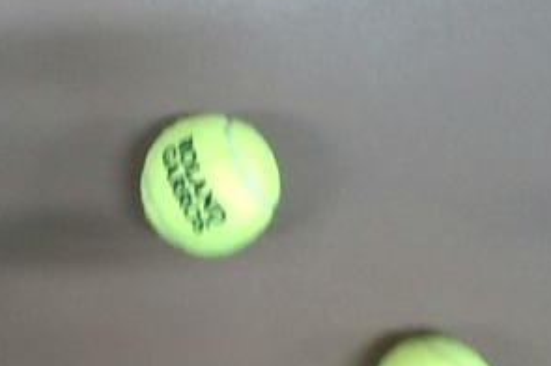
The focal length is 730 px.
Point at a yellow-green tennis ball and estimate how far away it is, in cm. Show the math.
Position in the image: (210, 174)
Opposite edges: (188, 250), (232, 117)
Apparent size = √((232 − 188)² + (250 − 117)²) = 140 px
Actual size ≈ 6.6 cm
Distance = focal length × actual size / apparent size = 730 × 6.6 / 140 = 34.4 cm
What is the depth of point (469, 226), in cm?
39.7
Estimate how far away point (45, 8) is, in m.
0.364
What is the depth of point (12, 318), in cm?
40.5
